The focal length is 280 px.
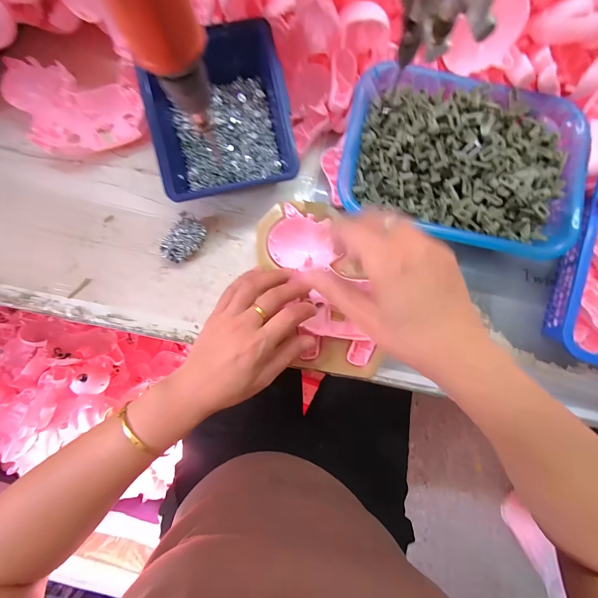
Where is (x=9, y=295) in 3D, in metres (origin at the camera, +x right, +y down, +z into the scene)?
(-0.334, -0.004, 0.323)

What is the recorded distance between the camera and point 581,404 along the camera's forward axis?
32.9 cm

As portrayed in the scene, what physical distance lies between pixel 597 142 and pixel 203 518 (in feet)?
1.854

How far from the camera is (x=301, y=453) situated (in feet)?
1.349

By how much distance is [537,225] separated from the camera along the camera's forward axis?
0.314 m

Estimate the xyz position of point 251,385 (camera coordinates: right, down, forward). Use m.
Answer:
(-0.042, 0.077, 0.249)

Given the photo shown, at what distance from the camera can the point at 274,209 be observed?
0.293 metres

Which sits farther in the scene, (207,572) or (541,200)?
(541,200)

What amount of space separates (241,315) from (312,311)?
0.064m

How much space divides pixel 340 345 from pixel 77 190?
0.355 metres

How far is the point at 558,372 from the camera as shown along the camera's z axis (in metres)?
0.331

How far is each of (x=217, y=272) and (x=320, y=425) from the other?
0.277 metres

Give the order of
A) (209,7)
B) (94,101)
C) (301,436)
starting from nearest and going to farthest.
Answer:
(209,7) → (94,101) → (301,436)

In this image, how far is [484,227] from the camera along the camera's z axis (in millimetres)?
298

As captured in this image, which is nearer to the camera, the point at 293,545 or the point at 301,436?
the point at 293,545

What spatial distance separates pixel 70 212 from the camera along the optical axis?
12.95 inches

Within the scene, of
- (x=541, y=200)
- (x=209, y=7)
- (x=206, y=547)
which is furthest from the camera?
(x=541, y=200)

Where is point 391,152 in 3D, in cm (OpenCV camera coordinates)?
(9.8, -15.6, 29.9)

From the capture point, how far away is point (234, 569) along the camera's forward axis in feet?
0.642

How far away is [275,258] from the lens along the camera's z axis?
290 mm

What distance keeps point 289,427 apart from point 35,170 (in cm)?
46.6

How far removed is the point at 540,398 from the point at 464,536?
1.082 meters
